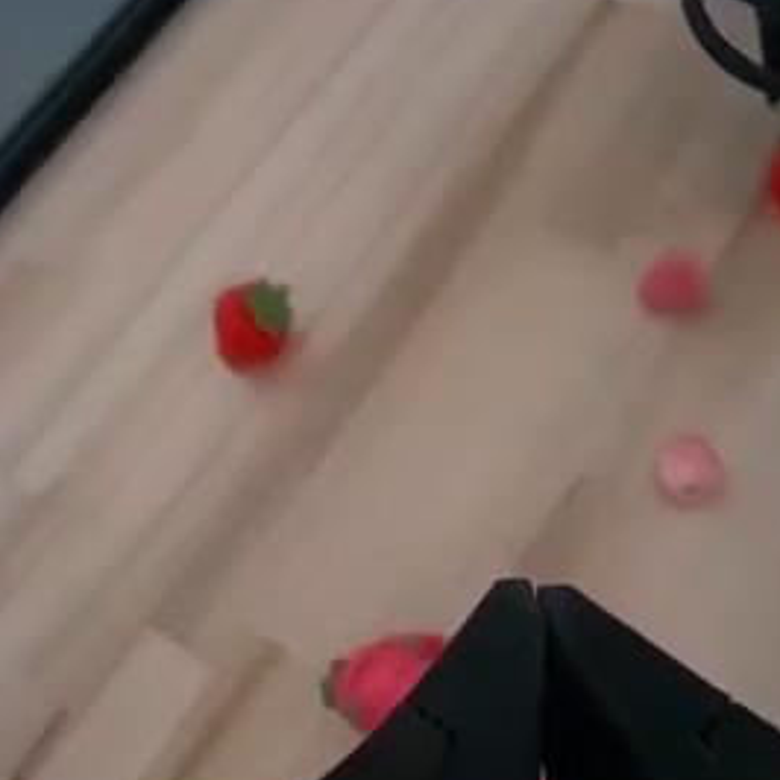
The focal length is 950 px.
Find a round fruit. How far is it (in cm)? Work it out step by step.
Pixel: (382, 675)
Endpoints: (338, 713), (408, 634)
Apparent size = √((408 - 338)² + (713 - 634)²) = 106 px
Physical size ≈ 4.1 cm
Distance from the camera = focal length × physical size / apparent size = 950 × 4.1 / 106 = 36.7 cm
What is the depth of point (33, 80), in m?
1.915
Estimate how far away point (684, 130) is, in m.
0.489
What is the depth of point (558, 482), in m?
0.426
